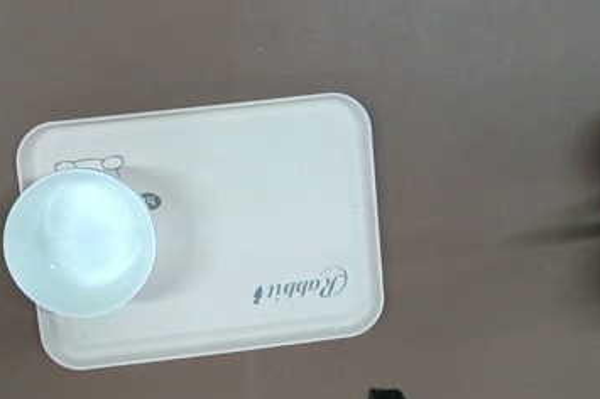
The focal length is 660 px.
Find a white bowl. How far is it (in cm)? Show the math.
Location: (80, 240)
Endpoints: (4, 242), (154, 242)
Size in the image = 154 - 4 = 150 px
Physical size ~ 11.9 cm
Depth = focal length * physical size / size in the image = 660 * 11.9 / 150 = 52.4 cm
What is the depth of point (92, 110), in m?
0.564
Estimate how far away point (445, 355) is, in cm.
60.6
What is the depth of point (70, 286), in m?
0.552
